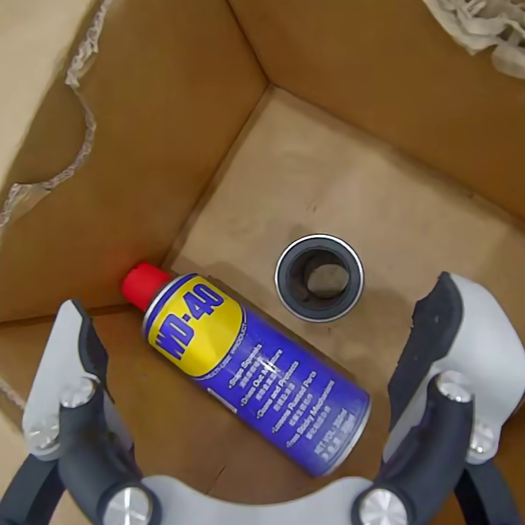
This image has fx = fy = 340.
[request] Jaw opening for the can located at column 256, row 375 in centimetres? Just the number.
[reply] 6.1
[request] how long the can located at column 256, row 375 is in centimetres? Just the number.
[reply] 15.7
